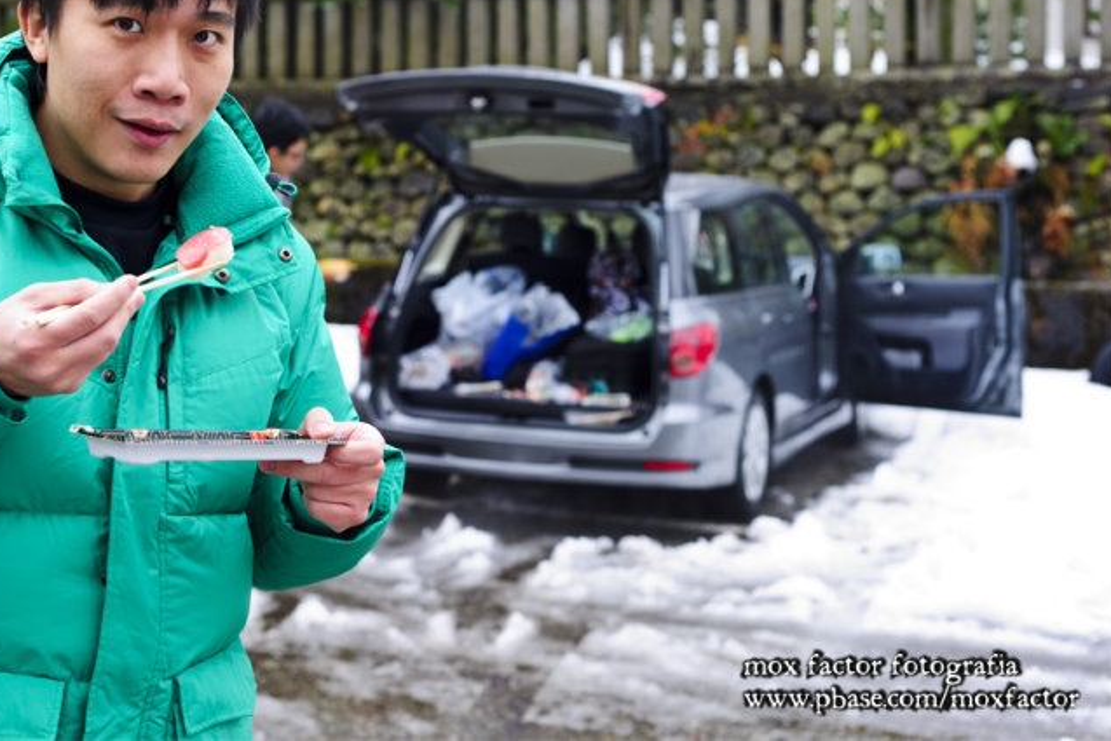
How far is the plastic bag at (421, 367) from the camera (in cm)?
702.9
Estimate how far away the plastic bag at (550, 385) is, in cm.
689.1
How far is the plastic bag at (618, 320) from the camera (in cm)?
698.0
